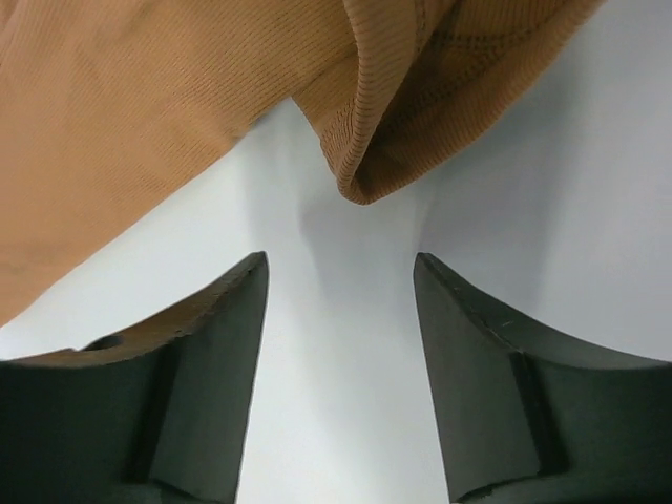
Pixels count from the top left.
[request] Given point (3, 276) and point (128, 41), return the one farther from the camera. Tell me briefly.
[reply] Seen from the camera, of point (3, 276) and point (128, 41) the further one is point (3, 276).
[request] How far from point (169, 327) is point (459, 365) in inches? Tell me briefly.
[reply] Going straight from point (459, 365) to point (169, 327) covers 2.5 inches.
[request] Need depth of point (169, 327) from the camera. Answer in inches. Tell me briefly.
[reply] From where the picture was taken, point (169, 327) is about 3.2 inches away.
[request] Tell which is farther away: point (459, 365) or point (508, 191). Tell me briefly.
[reply] From the camera's viewpoint, the farther of point (459, 365) and point (508, 191) is point (508, 191).
[request] i need the depth for point (440, 160)
Answer in inches. Tell me briefly.
[reply] Seen from the camera, point (440, 160) lies at a depth of 5.0 inches.
[request] I'd like the distance from the camera to point (644, 268). Answer in inches. Tell me briefly.
[reply] Point (644, 268) is at a depth of 4.7 inches.
[request] Calculate the distance from point (508, 191) to point (128, 41). Answer in inches. Tell me briefly.
[reply] The Euclidean distance from point (508, 191) to point (128, 41) measures 6.1 inches.
